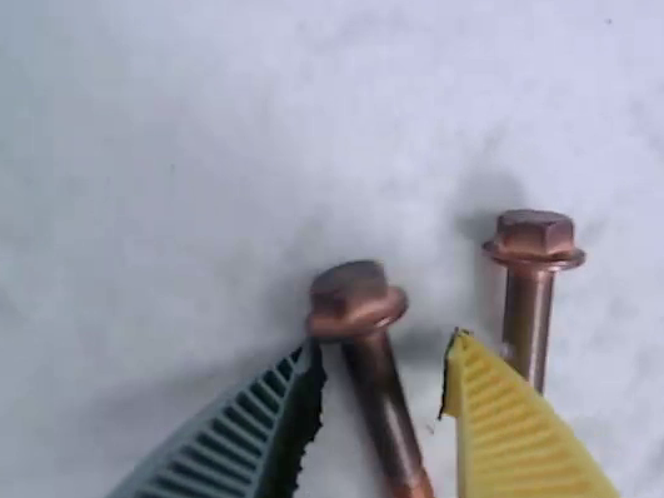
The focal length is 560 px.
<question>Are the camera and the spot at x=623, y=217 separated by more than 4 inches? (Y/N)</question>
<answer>Y.</answer>
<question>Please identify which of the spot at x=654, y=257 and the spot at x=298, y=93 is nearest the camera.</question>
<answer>The spot at x=298, y=93.</answer>
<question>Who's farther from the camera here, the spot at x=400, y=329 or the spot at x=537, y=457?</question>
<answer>The spot at x=400, y=329.</answer>
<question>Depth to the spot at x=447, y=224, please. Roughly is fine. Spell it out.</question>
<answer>Five inches.</answer>
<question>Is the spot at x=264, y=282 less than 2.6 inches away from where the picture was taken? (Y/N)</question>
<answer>N.</answer>
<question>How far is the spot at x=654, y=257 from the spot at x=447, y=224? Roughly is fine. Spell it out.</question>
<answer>Two inches.</answer>
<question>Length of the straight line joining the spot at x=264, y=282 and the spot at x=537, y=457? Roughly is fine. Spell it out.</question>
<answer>Three inches.</answer>
